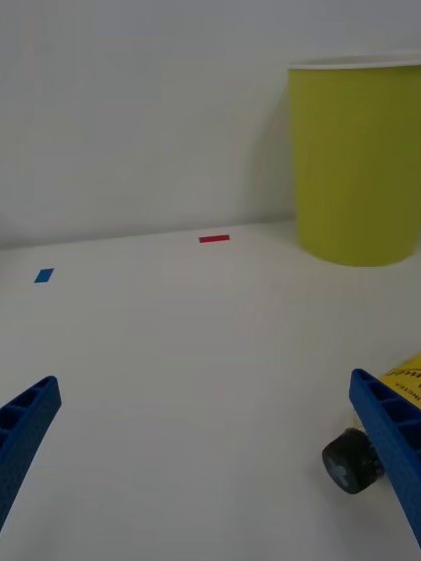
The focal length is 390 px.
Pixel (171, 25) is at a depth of 0.485 m.
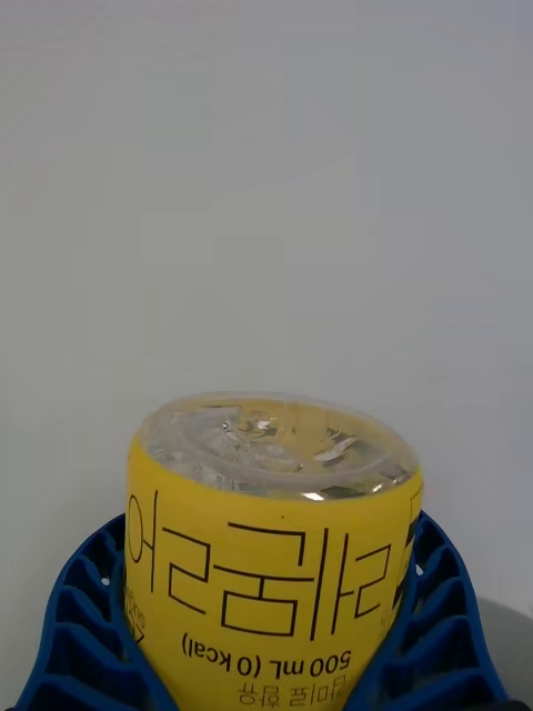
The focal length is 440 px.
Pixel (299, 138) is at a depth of 0.217 m.
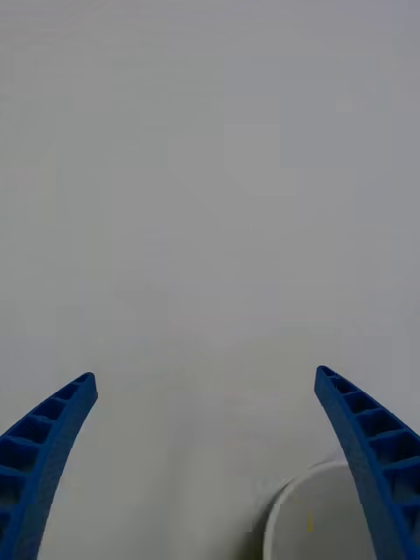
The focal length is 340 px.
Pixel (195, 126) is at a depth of 0.245 m.
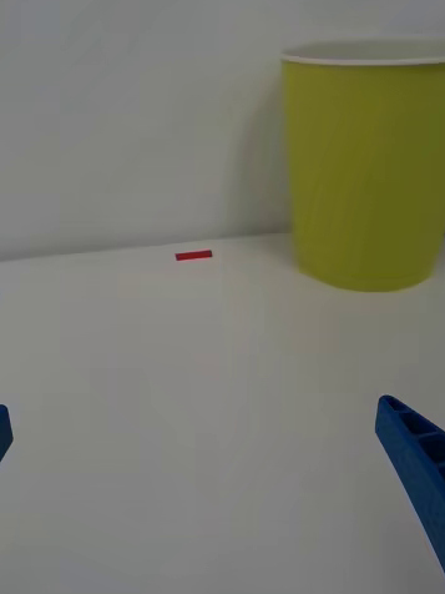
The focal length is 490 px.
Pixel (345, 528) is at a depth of 0.299 m.
